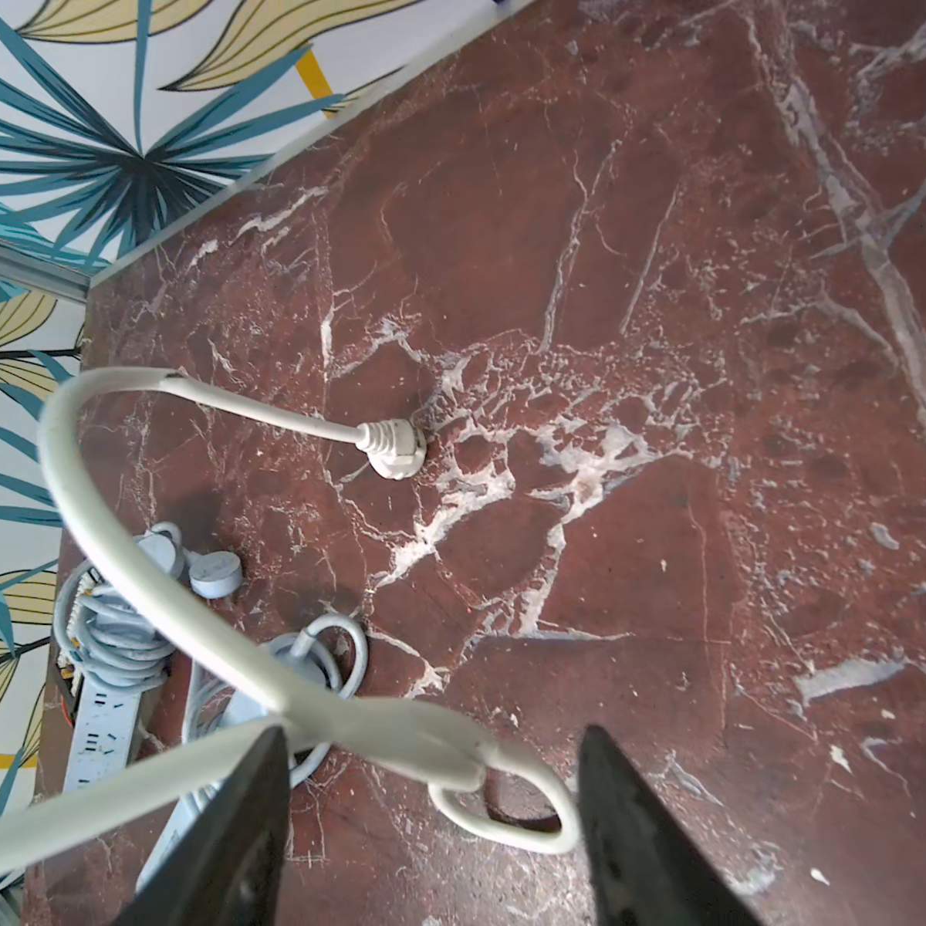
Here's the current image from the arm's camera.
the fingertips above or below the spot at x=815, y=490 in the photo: below
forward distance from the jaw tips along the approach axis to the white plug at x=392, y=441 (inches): 8.4
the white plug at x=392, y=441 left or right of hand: left
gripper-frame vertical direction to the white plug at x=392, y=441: down
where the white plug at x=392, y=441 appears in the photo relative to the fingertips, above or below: above
